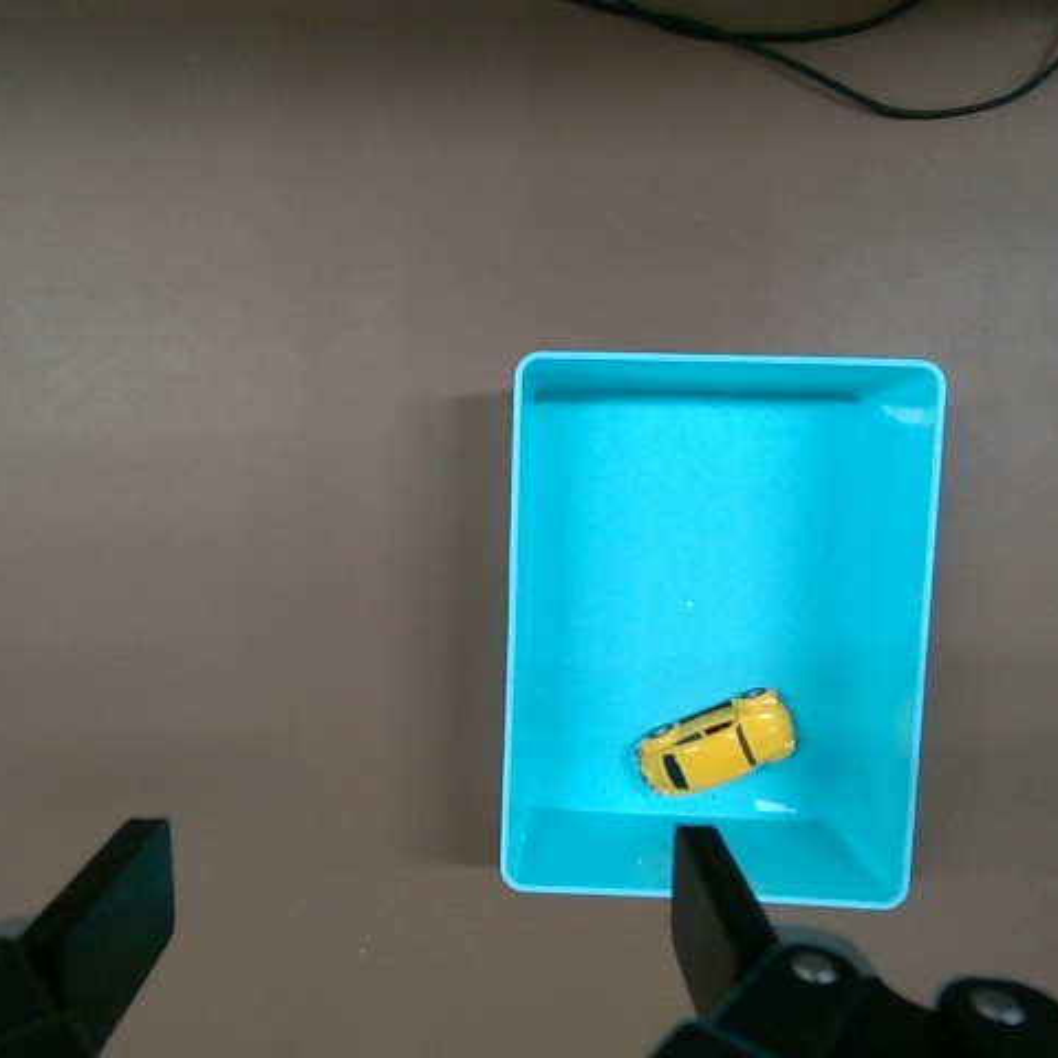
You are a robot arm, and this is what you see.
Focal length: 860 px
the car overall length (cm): 10.6
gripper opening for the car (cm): 4.8
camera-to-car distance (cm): 56.4
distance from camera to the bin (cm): 54.9
